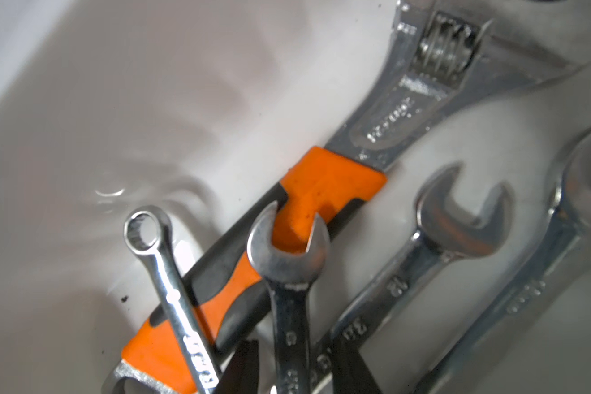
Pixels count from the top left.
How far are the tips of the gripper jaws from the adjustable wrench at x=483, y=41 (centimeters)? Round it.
10

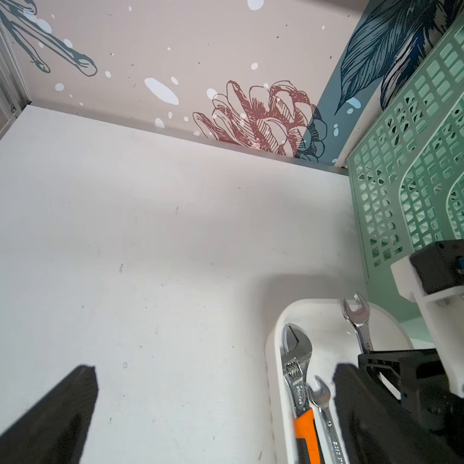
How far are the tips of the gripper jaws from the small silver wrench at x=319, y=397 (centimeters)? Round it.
28

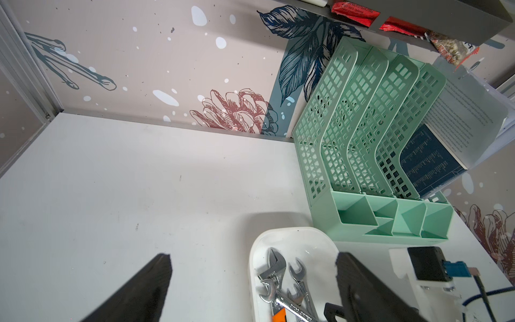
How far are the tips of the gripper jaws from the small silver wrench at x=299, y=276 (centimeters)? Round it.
30

